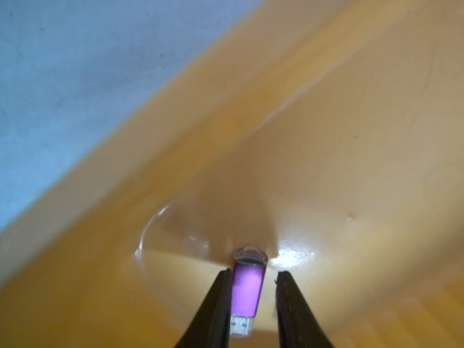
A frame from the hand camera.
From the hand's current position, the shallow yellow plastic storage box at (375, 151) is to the right.
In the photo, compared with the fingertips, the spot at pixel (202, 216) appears higher.
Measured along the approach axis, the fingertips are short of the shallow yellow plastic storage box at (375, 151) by 0.027 m.
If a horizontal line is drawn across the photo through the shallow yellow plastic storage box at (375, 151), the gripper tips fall below it.
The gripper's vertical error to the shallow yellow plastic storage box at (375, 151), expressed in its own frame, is 0.053 m up.
